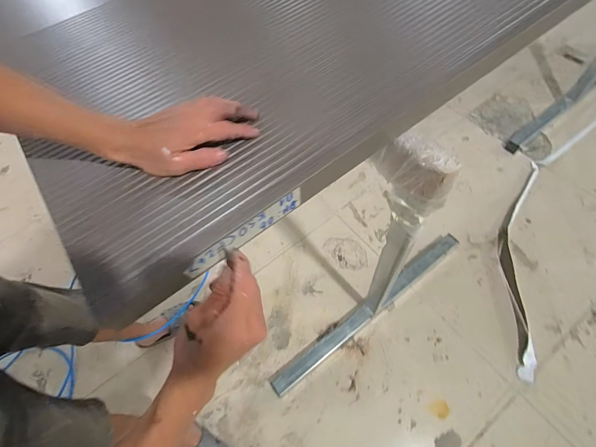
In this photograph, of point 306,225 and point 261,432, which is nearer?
point 261,432

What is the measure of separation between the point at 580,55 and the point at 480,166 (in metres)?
1.058

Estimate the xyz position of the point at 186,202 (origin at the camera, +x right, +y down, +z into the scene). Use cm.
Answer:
(-12.5, -2.3, 35.6)

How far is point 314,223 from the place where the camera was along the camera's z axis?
1292 millimetres

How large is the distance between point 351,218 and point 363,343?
484 mm

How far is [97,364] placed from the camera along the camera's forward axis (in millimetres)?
1109

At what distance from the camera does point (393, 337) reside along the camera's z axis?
41.92 inches

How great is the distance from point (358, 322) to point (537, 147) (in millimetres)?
1216

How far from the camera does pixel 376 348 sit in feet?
3.448

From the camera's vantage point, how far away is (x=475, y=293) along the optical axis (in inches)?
45.47

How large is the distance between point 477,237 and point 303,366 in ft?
2.709

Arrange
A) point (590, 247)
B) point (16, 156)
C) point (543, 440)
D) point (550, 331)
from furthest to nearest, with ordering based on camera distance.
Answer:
point (16, 156)
point (590, 247)
point (550, 331)
point (543, 440)

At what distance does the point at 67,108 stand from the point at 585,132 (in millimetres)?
2028

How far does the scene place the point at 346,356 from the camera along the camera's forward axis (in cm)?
103.9

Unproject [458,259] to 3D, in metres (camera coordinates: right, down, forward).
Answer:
(0.608, 0.134, 1.204)

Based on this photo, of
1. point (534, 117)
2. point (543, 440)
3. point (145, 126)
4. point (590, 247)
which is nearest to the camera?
point (145, 126)

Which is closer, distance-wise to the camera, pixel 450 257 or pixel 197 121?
pixel 197 121

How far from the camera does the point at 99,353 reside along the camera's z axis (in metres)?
1.127

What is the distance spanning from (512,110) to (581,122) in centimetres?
33.5

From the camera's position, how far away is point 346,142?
1.250 feet

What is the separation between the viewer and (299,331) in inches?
43.13

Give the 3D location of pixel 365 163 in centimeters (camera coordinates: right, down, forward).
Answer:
(29.5, -26.3, 139.2)

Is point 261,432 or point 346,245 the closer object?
point 261,432
